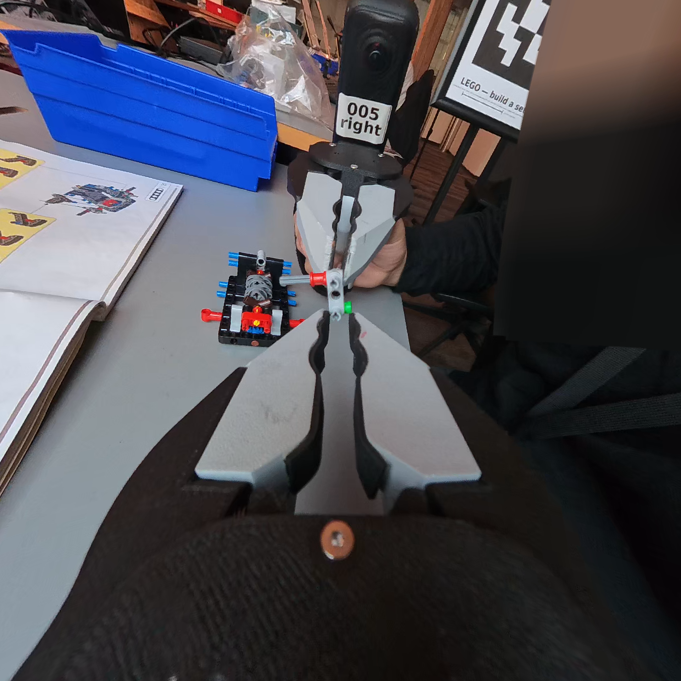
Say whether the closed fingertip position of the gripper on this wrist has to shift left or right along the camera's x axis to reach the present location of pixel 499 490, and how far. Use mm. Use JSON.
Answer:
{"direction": "right", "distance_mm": 34}

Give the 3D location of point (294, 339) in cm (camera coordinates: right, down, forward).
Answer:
(-1.7, 0.0, 11.0)

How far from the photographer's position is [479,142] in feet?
14.486

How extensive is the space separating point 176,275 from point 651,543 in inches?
15.49

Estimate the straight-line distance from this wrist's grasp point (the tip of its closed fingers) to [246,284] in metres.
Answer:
0.136

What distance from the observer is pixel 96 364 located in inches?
7.39

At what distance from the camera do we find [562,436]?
0.220 metres

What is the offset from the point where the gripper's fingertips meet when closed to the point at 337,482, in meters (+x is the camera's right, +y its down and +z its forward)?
(-0.001, 0.104, 0.027)

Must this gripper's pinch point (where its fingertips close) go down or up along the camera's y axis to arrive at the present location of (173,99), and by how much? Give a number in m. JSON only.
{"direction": "up", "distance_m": 0.288}

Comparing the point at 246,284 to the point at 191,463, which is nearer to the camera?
the point at 191,463

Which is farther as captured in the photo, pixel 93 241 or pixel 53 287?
pixel 93 241

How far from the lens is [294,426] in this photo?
7.5 centimetres

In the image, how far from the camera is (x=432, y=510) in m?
0.061

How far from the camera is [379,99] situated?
20.4 cm

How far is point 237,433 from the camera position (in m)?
0.073

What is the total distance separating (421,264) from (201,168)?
0.356 m

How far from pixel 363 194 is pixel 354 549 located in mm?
196

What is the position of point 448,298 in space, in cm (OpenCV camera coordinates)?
(16.4, -6.4, 43.3)

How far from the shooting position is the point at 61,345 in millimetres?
172

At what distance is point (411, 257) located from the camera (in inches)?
12.38

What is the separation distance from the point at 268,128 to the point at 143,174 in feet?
0.915

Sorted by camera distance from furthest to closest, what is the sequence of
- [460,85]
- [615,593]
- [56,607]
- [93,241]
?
[460,85] → [93,241] → [615,593] → [56,607]

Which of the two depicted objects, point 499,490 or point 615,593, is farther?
point 615,593

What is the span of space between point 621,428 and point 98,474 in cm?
30.9

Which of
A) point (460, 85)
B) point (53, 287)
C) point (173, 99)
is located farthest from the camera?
point (460, 85)

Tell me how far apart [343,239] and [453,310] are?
1349 mm

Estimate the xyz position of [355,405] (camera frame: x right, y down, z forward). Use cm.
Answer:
(0.4, 1.9, 8.2)
